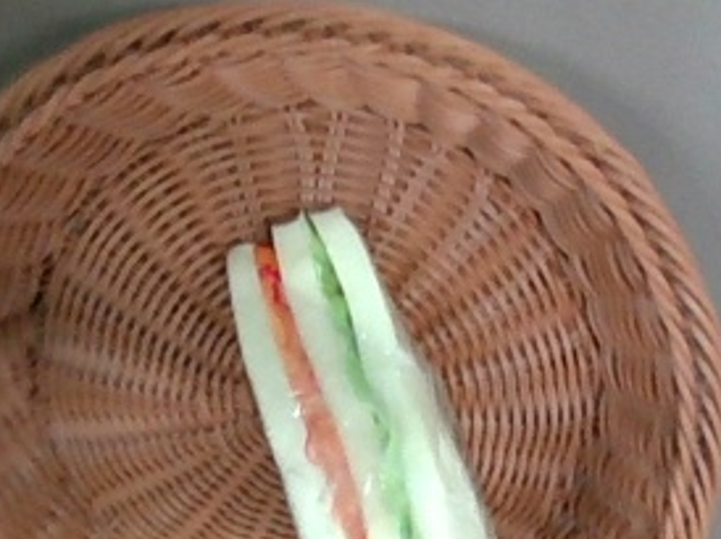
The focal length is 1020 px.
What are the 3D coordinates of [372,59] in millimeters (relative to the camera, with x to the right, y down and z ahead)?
(4, -64, 318)

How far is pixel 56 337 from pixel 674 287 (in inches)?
9.03

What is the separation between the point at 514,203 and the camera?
1.202 ft

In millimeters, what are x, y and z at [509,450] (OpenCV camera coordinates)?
(57, 70, 384)

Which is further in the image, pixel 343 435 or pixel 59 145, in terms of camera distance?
pixel 59 145

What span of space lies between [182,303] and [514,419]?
13.1 cm

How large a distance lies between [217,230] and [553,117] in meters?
0.128

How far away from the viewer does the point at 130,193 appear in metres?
0.374

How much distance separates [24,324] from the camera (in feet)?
1.286

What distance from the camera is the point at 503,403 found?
14.89 inches

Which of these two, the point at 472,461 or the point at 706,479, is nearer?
the point at 706,479

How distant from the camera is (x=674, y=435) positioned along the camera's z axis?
33.9 centimetres

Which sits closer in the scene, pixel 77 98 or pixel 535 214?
pixel 77 98

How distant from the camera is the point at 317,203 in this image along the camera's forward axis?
0.365 m

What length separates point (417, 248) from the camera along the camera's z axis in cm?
36.5

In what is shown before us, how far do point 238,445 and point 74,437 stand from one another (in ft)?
0.216

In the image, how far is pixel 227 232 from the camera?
372mm

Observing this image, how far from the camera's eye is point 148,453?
1.309ft

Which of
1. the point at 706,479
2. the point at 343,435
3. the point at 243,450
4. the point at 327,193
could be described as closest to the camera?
the point at 343,435

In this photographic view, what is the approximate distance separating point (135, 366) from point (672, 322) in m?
0.199

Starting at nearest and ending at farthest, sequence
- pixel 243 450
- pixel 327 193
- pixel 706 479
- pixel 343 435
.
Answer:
1. pixel 343 435
2. pixel 706 479
3. pixel 327 193
4. pixel 243 450

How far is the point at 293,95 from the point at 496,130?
0.233 ft

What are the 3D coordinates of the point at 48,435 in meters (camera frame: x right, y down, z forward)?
(-0.123, 0.066, 0.403)
